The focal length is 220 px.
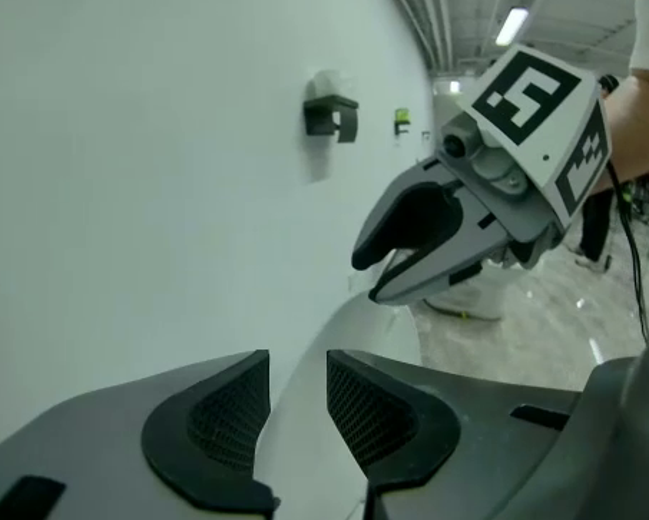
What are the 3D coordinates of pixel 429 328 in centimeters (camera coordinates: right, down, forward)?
(58.7, 38.6, 115.6)

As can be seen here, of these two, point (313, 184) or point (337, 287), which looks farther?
point (337, 287)

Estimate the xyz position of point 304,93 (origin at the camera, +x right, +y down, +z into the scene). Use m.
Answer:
(-0.046, -0.476, 0.519)

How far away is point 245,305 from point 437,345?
100.8 cm

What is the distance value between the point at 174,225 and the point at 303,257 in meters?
0.404

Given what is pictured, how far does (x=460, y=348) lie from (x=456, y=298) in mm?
304

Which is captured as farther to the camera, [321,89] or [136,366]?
[321,89]

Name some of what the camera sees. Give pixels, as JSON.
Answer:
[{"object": "raised toilet lid", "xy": [300, 469]}]

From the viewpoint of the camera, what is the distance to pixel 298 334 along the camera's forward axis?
72.0 cm

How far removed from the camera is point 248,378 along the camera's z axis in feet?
0.245

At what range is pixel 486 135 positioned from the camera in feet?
0.363

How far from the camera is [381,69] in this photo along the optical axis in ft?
3.371

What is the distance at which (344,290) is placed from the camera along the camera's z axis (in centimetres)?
100.4

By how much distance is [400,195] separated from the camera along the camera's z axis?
168 mm

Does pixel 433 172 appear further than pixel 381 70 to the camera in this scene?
No

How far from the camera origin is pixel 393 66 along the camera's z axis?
1.233 m

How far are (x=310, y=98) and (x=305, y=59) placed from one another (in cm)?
12.4

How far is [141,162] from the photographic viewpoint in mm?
236
